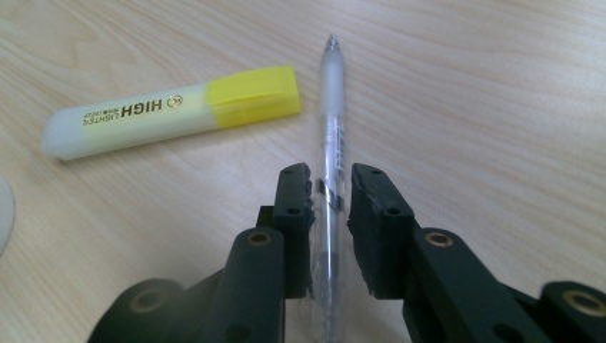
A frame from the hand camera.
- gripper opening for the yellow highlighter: 2 centimeters.
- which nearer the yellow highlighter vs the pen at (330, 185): The pen.
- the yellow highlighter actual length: 12 centimeters.
